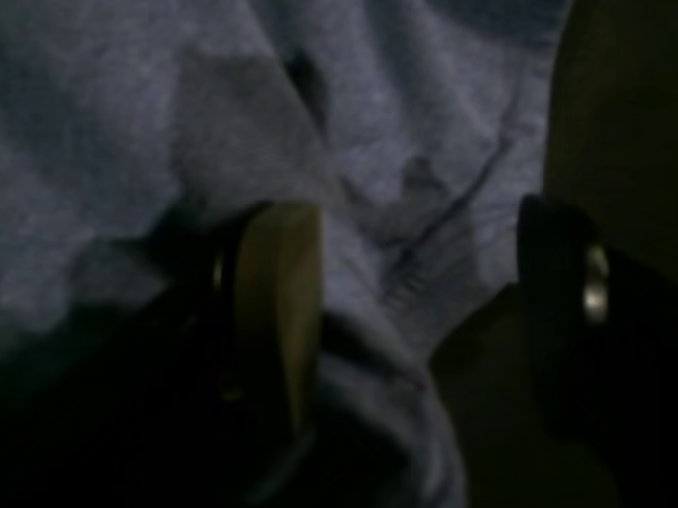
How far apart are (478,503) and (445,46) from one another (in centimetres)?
17.6

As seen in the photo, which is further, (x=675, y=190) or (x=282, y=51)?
(x=675, y=190)

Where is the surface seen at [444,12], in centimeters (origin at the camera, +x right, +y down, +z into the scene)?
(3.8, -8.5, 19.7)

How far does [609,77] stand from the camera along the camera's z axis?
0.740 feet

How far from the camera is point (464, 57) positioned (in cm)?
20.2

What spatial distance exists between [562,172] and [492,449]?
11.6cm

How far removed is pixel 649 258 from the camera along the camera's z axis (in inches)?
9.51

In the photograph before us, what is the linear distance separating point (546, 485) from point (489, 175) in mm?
133

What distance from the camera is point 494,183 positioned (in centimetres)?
20.4

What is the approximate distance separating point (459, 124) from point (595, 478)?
0.165 meters

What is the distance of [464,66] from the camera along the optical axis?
0.202 meters

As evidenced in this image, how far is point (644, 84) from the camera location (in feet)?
0.761

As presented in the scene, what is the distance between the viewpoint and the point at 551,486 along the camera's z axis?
9.09 inches

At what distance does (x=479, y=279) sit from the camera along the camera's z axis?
0.208 m

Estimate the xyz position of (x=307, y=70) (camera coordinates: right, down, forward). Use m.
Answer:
(-0.009, -0.057, 0.179)

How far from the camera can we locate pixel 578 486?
23.4cm

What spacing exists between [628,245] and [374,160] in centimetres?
12.7

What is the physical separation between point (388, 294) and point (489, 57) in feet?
0.313

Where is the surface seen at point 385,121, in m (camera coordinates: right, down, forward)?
(0.017, -0.045, 0.192)
